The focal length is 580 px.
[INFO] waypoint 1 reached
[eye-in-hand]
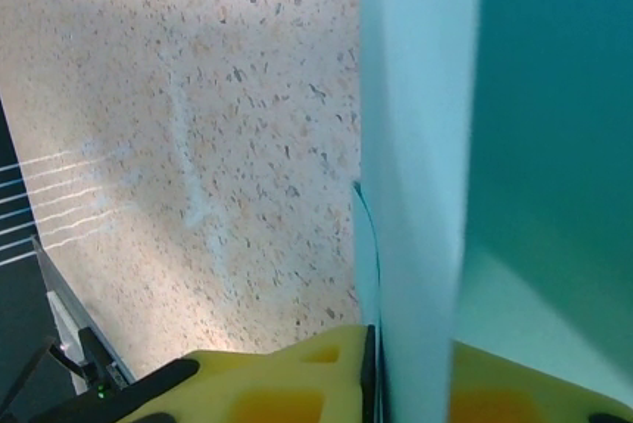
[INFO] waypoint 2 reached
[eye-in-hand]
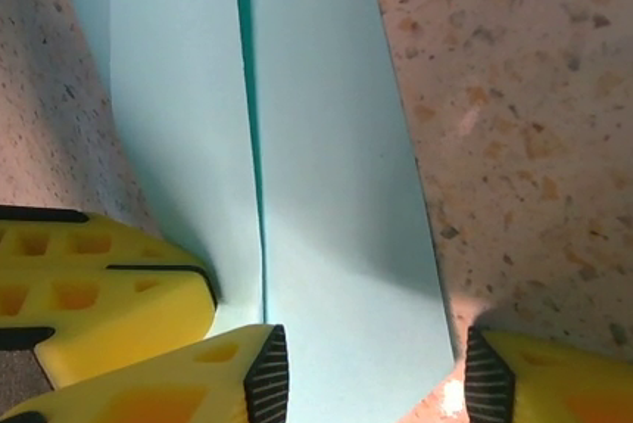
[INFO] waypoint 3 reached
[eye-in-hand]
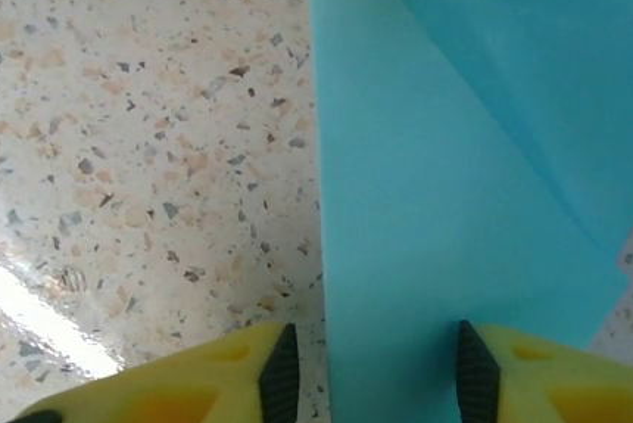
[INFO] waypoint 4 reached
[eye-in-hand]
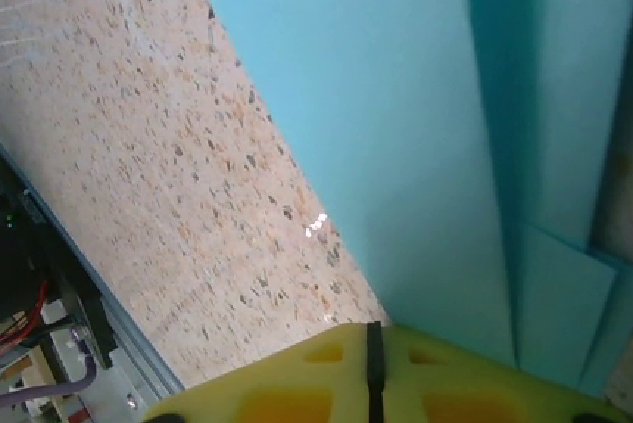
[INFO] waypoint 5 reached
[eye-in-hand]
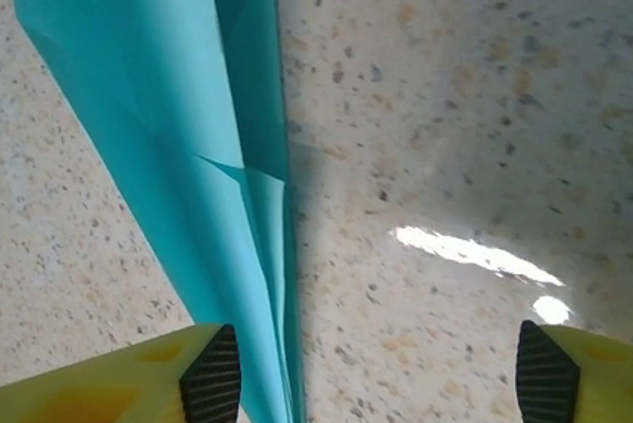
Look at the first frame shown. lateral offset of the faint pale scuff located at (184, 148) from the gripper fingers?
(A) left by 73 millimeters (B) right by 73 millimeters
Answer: (A) left by 73 millimeters
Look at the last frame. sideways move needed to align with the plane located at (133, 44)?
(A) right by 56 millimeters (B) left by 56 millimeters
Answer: (B) left by 56 millimeters
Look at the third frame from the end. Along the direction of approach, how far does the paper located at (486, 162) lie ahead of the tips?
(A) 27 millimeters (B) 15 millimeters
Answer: (A) 27 millimeters
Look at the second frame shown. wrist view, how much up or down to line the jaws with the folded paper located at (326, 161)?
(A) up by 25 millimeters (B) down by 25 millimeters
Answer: (A) up by 25 millimeters
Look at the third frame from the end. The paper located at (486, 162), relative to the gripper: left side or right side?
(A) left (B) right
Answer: (B) right
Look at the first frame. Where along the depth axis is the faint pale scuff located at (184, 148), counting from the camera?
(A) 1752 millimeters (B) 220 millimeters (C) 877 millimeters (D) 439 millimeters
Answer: (B) 220 millimeters
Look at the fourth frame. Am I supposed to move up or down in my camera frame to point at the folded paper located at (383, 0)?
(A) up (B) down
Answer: (A) up
